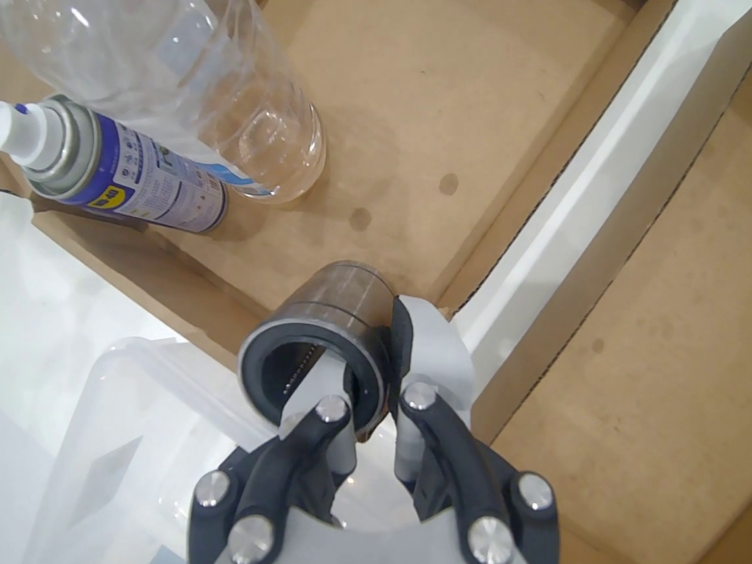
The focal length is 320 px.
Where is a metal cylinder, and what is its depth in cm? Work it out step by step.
Pixel: (341, 311)
Endpoints: (246, 339), (387, 350)
Size in the image = sqrt((387 - 246)^2 + (350 - 339)^2) = 141 px
True size: about 4.6 cm
Depth = focal length * true size / size in the image = 320 * 4.6 / 141 = 10.4 cm
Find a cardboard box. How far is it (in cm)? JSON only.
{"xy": [660, 422], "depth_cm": 19.1}
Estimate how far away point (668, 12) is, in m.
0.110
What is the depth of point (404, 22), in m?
0.177
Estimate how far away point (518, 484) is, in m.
0.071
